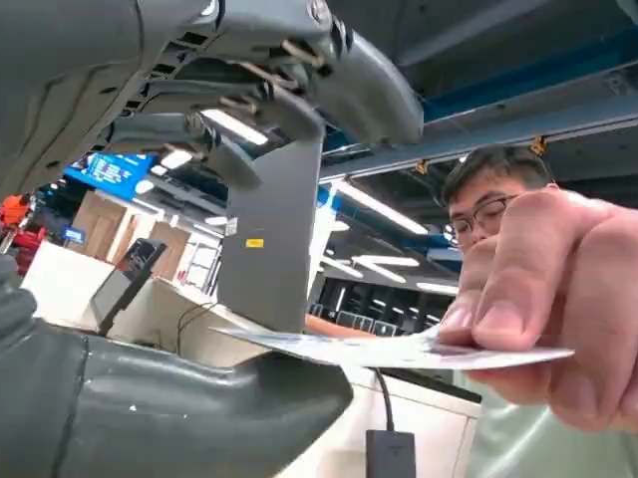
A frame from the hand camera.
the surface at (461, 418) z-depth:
485 mm
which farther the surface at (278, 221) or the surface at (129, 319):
The surface at (129, 319)
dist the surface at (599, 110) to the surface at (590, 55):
307 mm
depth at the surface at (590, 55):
2208 mm
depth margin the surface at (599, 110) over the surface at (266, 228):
1730 mm
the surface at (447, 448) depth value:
475 mm
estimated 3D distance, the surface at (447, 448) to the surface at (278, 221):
341 mm
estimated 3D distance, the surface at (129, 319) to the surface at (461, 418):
1272 mm
